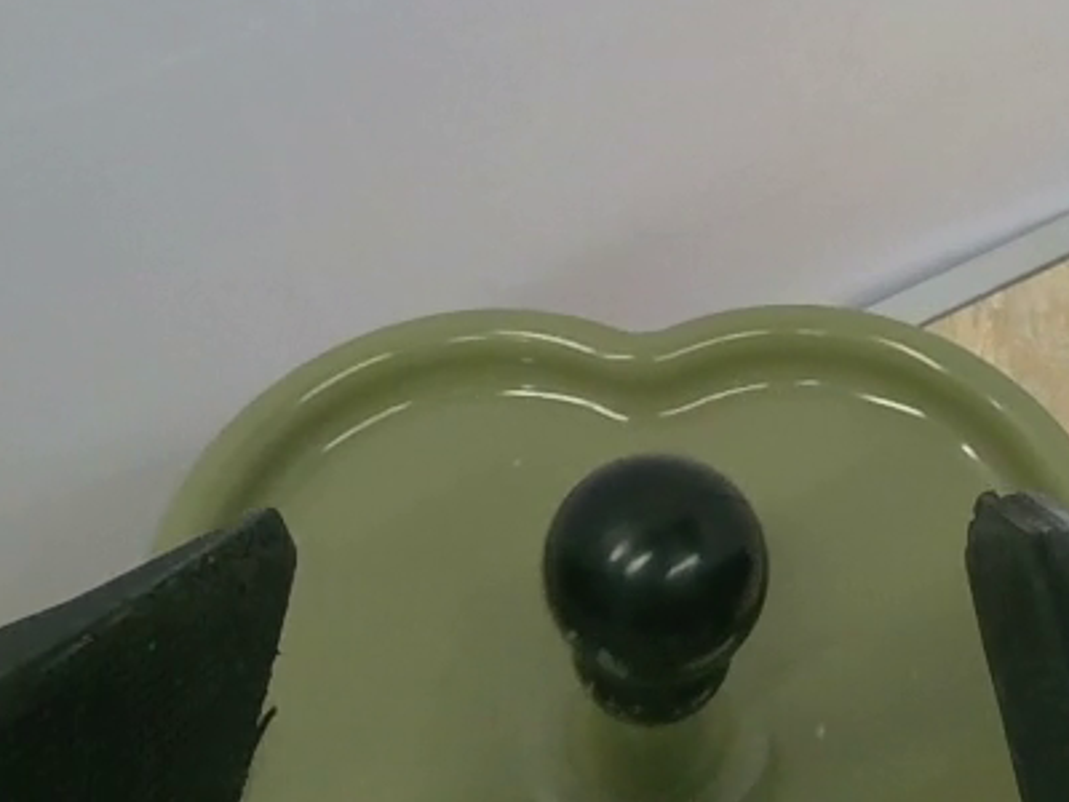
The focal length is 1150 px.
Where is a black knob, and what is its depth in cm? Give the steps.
Pixel: (656, 562)
Endpoints: (561, 628), (763, 537)
Size in pixels = √((763 - 561)² + (628 - 537)²) = 222 px
Actual size ≈ 2.8 cm
Distance = focal length × actual size / size in pixels = 1150 × 2.8 / 222 = 14.5 cm
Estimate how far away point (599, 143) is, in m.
0.413
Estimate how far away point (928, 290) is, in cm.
57.0
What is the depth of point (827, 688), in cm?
20.6
